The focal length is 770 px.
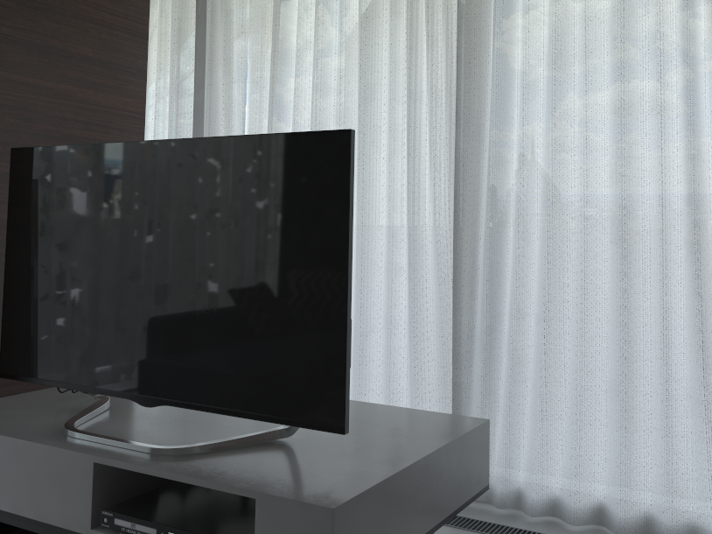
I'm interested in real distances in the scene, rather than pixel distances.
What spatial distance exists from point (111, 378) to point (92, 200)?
503 millimetres

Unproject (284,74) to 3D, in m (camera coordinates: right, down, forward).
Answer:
(-0.33, -0.89, 3.52)

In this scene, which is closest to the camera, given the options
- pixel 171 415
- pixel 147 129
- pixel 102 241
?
pixel 102 241

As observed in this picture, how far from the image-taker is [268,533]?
1.68m

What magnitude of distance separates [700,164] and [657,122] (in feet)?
0.68

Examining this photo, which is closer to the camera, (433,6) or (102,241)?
(102,241)

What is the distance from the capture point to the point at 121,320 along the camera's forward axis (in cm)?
217

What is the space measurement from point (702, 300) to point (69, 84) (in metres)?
2.31

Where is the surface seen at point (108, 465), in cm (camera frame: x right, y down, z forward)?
(-58, 46, 191)

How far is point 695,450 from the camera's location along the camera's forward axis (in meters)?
2.69

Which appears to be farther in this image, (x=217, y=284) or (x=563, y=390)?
(x=563, y=390)

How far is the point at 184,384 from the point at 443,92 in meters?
1.70

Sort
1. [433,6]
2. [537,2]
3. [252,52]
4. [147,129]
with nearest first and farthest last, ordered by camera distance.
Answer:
[537,2], [433,6], [252,52], [147,129]

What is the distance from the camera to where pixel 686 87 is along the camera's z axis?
259 cm

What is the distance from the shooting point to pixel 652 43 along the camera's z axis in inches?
106

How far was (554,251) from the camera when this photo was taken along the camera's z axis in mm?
2868

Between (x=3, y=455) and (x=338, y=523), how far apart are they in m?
1.01

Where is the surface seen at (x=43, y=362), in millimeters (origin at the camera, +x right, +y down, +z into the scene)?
(-914, 276, 2338)

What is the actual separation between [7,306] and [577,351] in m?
1.93

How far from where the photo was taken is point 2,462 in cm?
211

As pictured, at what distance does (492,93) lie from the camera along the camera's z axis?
293cm

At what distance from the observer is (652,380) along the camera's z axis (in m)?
2.76

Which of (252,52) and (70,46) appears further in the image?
(252,52)
